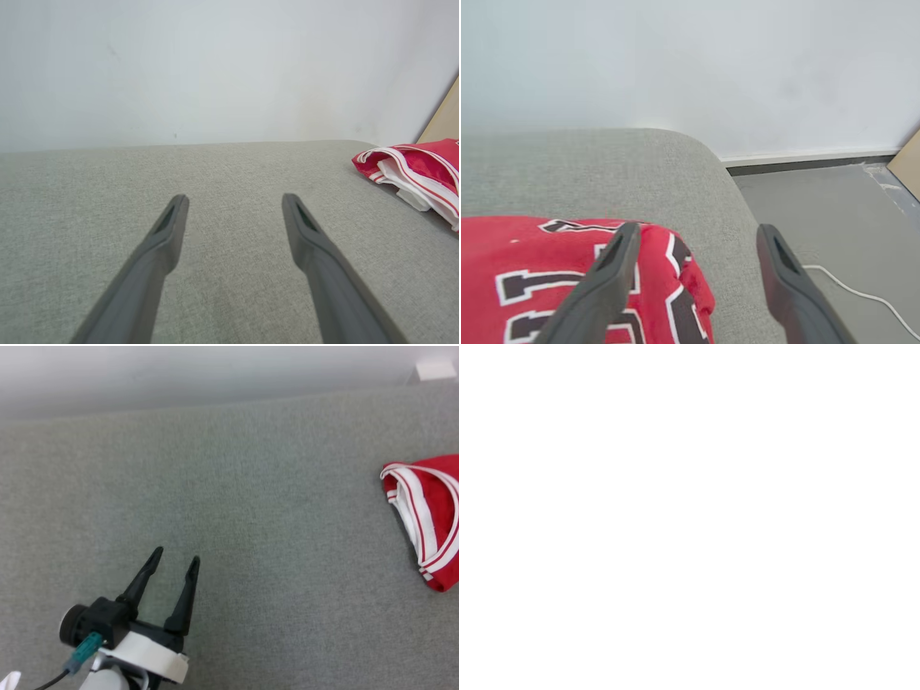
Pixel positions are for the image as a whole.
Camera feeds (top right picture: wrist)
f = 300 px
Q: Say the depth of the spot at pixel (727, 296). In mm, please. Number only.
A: 231
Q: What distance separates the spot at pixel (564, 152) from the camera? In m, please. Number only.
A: 0.326
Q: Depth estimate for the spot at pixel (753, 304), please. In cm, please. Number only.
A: 23.0
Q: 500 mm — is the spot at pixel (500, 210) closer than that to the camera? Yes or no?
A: yes
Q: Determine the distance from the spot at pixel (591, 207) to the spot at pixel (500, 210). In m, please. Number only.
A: 0.075
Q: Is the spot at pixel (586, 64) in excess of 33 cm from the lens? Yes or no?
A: yes
